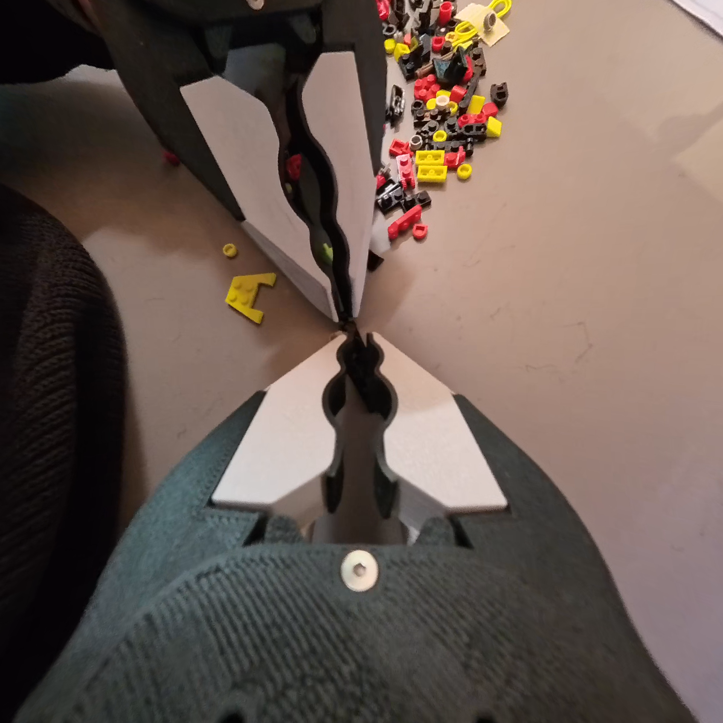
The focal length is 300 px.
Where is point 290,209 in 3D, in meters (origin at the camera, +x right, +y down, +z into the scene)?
(-0.029, -0.061, 0.122)

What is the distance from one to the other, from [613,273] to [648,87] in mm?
114

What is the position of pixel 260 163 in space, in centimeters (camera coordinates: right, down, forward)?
(-3.7, -7.3, 11.2)

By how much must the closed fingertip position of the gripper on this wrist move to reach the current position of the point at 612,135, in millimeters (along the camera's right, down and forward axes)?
(139, -111, 15)

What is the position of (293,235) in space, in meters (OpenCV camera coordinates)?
(-0.029, -0.052, 0.126)

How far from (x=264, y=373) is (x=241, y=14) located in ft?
0.455

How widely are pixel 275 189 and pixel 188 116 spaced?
32mm

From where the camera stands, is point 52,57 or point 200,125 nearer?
point 200,125

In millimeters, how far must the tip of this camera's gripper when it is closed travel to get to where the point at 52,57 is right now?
235

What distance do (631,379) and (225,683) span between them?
0.607 feet

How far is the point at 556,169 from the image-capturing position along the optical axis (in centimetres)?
16.9

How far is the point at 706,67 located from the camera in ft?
0.548

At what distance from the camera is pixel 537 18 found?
18.7 centimetres

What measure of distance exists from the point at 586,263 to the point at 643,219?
37 millimetres

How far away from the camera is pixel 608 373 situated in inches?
5.82

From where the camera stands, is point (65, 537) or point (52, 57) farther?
point (52, 57)

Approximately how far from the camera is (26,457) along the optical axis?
4.78 inches

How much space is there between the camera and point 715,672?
0.123 m

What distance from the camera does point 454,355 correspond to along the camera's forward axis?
159 mm

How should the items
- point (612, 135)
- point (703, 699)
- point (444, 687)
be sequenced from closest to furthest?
point (444, 687), point (703, 699), point (612, 135)

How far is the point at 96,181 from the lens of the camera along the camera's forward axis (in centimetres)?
21.0

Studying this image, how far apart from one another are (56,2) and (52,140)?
13.4cm

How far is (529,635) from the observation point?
0.043m

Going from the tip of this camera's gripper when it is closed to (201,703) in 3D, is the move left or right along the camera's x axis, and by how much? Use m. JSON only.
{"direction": "left", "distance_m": 0.020}

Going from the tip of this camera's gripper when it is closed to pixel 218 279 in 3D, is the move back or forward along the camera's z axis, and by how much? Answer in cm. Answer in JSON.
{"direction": "forward", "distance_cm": 3.3}

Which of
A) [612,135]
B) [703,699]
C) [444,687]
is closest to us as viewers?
[444,687]

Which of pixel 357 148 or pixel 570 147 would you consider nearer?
pixel 357 148
